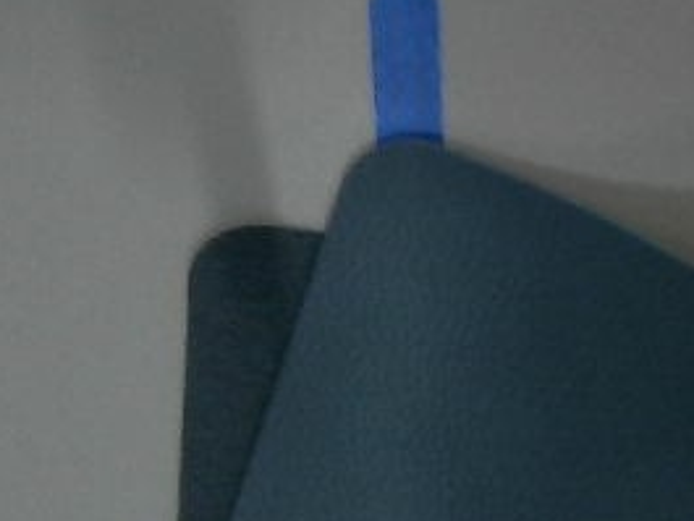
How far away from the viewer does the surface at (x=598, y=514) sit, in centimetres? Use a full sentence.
The range from the camera to the surface at (x=598, y=514) is 17.3cm.
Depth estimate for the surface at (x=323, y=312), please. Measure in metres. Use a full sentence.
Along the camera's viewing axis, the surface at (x=323, y=312) is 0.180m out.
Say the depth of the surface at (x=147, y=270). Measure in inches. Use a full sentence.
Relative to the camera, the surface at (x=147, y=270) sits at a depth of 7.7in.
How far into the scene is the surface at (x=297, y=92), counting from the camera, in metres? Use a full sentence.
The range from the camera to the surface at (x=297, y=92) is 0.176m.
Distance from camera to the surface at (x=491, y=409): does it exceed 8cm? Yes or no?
yes
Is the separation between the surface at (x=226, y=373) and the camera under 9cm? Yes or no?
no
